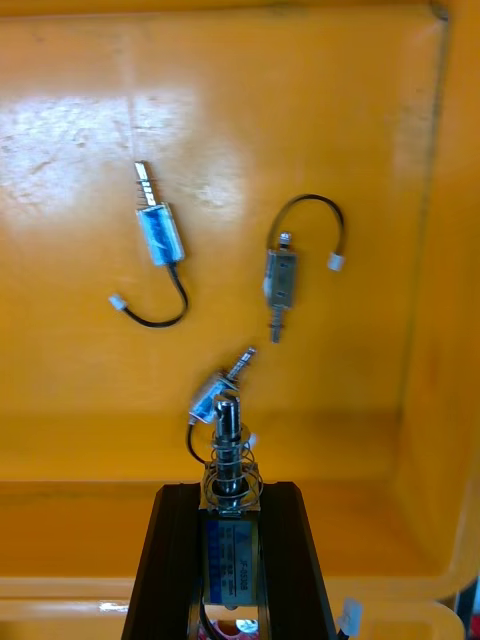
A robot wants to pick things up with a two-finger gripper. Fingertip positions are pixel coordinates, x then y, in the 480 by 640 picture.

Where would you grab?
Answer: [[243, 294], [310, 296]]

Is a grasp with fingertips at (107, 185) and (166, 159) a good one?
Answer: No

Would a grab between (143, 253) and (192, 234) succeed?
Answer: Yes

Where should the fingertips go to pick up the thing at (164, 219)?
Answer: [[133, 249], [199, 229]]

